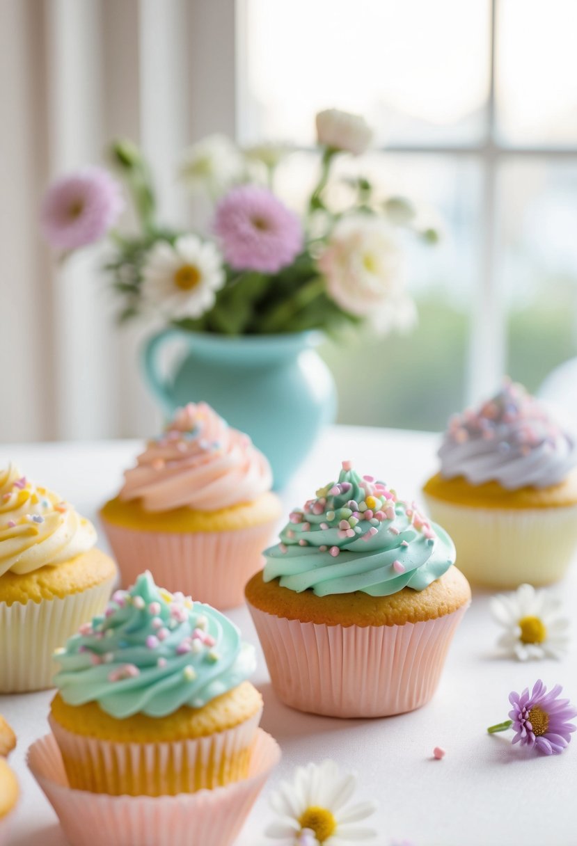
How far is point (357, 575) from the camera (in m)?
0.778
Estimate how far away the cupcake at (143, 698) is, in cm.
69.9
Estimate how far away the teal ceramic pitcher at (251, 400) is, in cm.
95.8
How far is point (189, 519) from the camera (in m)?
0.866
